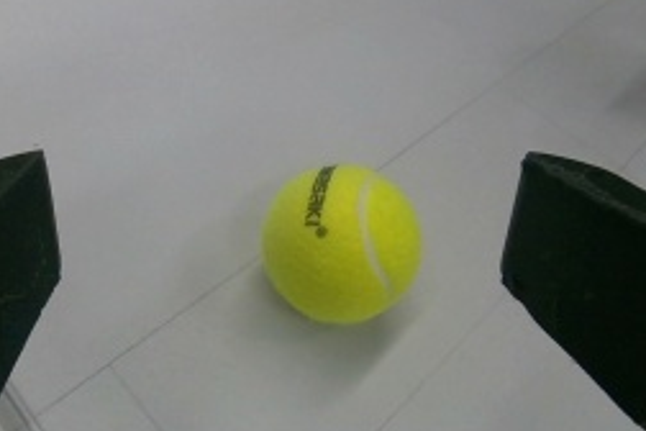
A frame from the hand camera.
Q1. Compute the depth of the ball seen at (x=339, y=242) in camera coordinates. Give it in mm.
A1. The ball seen at (x=339, y=242) sits 208 mm from the camera.

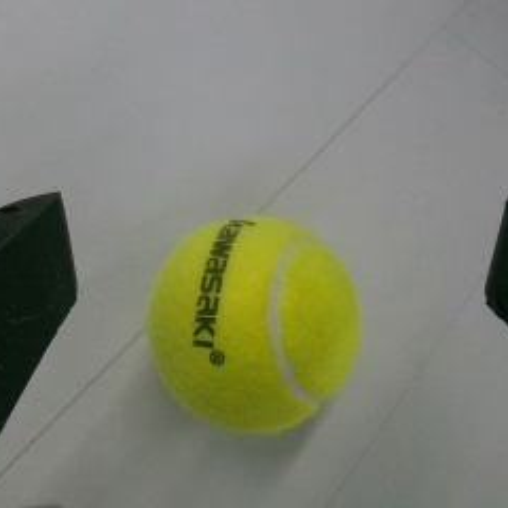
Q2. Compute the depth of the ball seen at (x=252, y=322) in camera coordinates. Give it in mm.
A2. The ball seen at (x=252, y=322) sits 117 mm from the camera.

